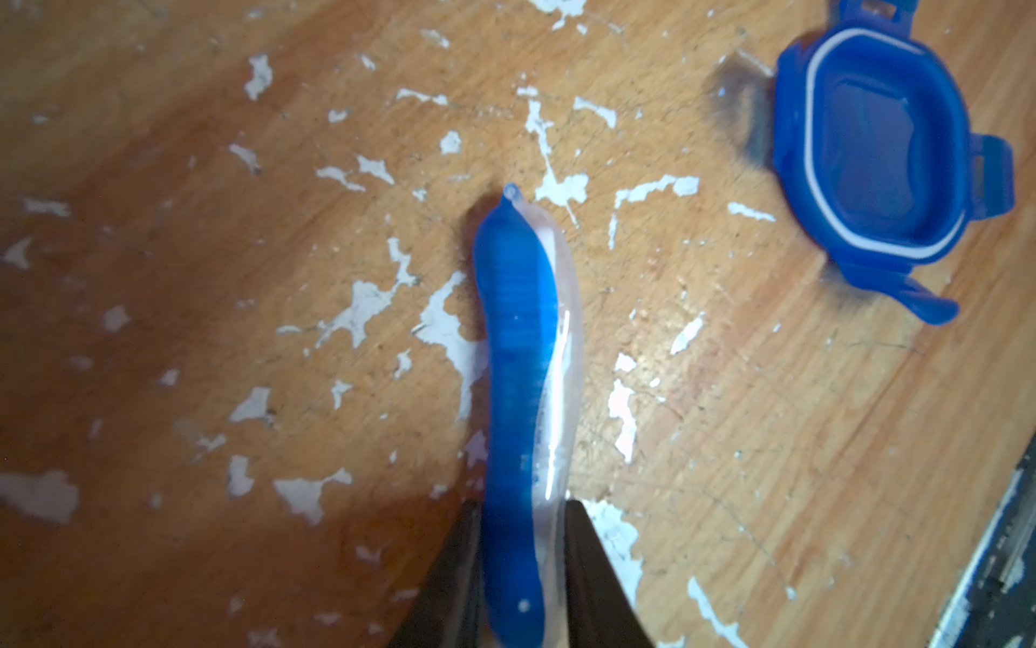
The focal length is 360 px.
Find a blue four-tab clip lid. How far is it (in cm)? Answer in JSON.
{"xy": [886, 169], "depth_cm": 13.4}
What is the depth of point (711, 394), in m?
0.114
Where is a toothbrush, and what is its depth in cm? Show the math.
Position in the image: (526, 282)
Endpoints: (490, 417), (578, 414)
Size in the image = sqrt((578 - 490)^2 + (417 - 414)^2) = 88 px
Real size ≈ 2.2 cm
Depth = focal length * real size / size in the image = 360 * 2.2 / 88 = 9.0 cm
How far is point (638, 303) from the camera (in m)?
0.110
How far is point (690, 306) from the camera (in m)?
0.114
